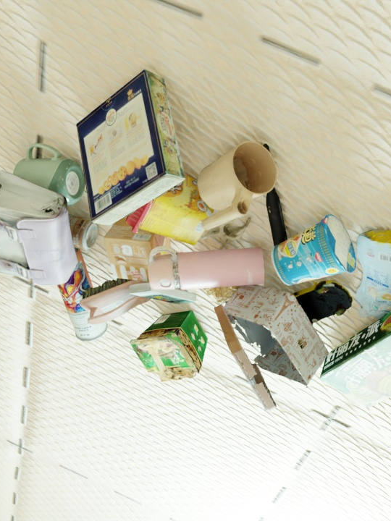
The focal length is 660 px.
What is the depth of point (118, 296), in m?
1.269
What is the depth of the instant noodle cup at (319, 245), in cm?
106.7
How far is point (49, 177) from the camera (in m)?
1.140
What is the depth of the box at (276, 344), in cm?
117.2
